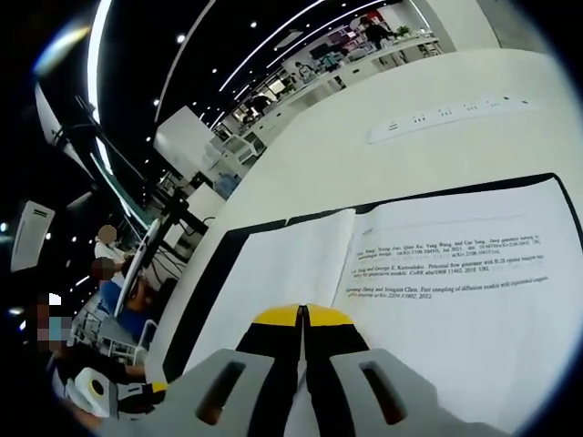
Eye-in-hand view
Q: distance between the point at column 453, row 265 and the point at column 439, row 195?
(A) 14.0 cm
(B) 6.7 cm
(B)

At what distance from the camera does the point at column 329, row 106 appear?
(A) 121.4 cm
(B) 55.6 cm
(B)

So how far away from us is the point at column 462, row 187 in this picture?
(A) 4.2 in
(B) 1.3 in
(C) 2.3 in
(A)

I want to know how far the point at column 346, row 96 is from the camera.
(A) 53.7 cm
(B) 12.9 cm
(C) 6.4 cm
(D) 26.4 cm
(A)

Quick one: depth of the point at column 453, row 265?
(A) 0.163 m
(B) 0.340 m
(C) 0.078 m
(C)

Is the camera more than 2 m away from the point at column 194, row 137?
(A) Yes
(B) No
(A)

